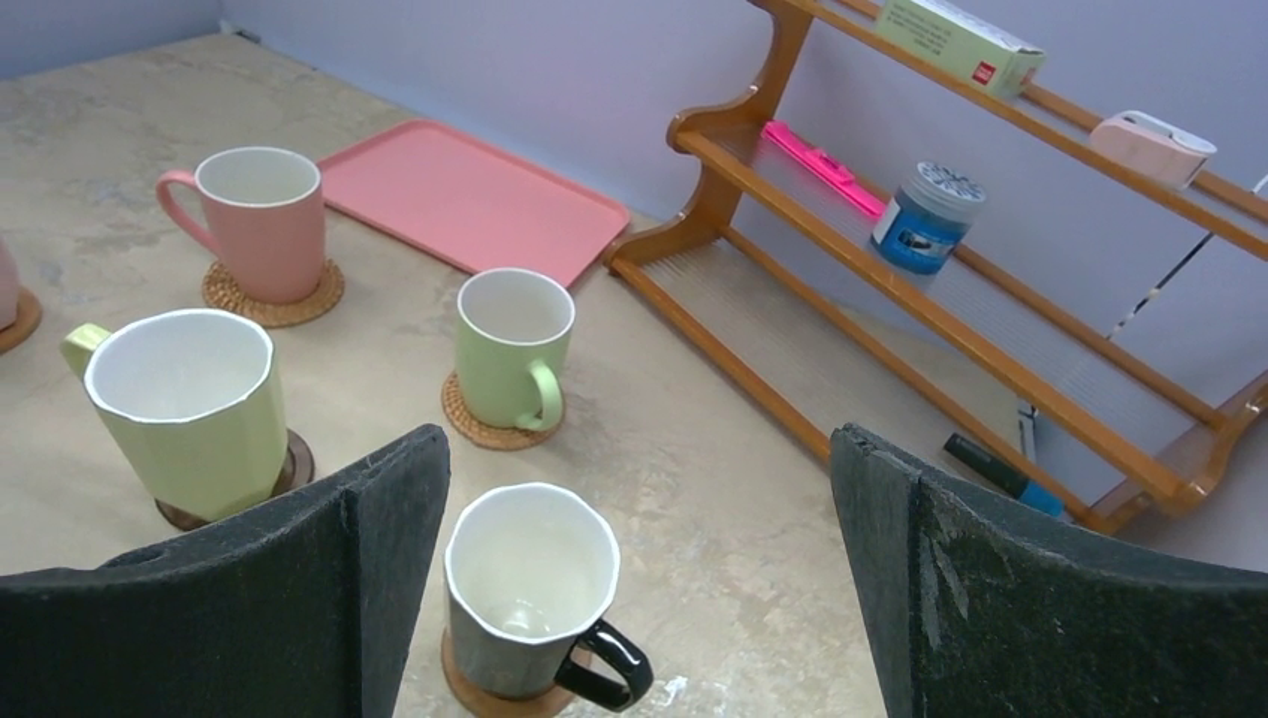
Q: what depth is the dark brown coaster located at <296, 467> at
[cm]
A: 43.6cm.
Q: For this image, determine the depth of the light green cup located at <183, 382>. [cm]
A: 36.9cm.
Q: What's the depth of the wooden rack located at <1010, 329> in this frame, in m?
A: 0.507m.
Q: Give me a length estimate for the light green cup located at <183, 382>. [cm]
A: 11.5cm.
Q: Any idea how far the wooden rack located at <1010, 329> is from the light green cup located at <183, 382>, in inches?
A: 22.4in.
